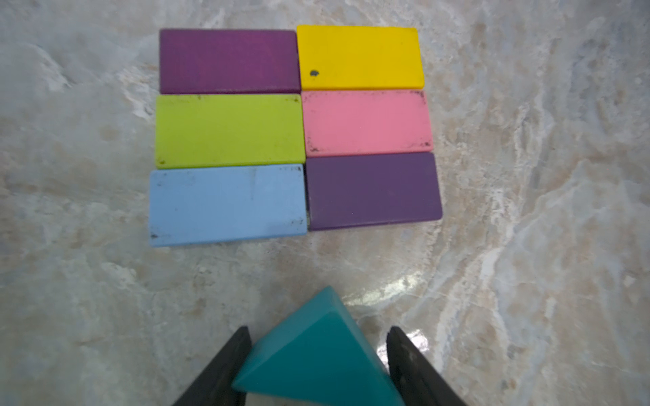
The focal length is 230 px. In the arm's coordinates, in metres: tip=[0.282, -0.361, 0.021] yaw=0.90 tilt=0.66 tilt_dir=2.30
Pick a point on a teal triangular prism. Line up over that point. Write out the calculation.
Teal triangular prism: at (317, 359)
Going straight down, the gripper lands at: (320, 335)
Error right in the image ≈ -0.004 m
Error up in the image ≈ 0.000 m
Image right, in the arm's axes = (cos(yaw), sin(yaw)) = (cos(0.90), sin(0.90)) = (0.622, 0.783)
Image up, in the arm's axes = (-sin(yaw), cos(yaw)) = (-0.783, 0.622)
Move = error right × image right + error up × image up = -0.004 × (0.622, 0.783) + 0.000 × (-0.783, 0.622) = (-0.002, -0.003) m
New position = tip + move = (0.282, -0.361) + (-0.002, -0.003) = (0.280, -0.364) m
Length of the move = √((-0.002)² + (-0.003)²) = 0.004 m
Already lined up (within 0.02 m)? 0.004 < 0.02, so yes
